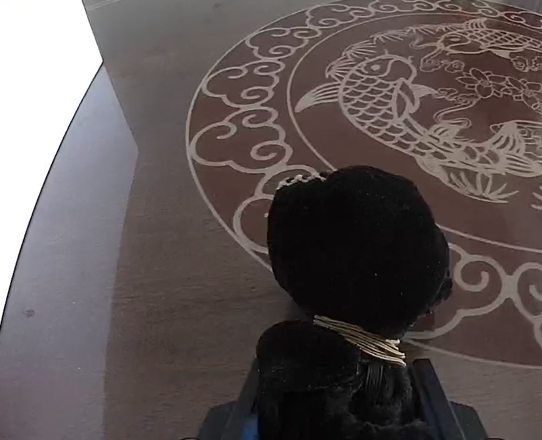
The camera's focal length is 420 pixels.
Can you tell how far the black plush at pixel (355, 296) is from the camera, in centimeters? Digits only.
10.7
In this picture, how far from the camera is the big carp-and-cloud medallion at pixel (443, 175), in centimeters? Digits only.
17.6
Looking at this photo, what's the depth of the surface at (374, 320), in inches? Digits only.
4.2
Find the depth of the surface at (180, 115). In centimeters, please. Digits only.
23.2
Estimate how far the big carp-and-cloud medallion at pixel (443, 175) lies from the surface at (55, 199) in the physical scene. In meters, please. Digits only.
0.197
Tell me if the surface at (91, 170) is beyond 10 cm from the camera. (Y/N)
Y
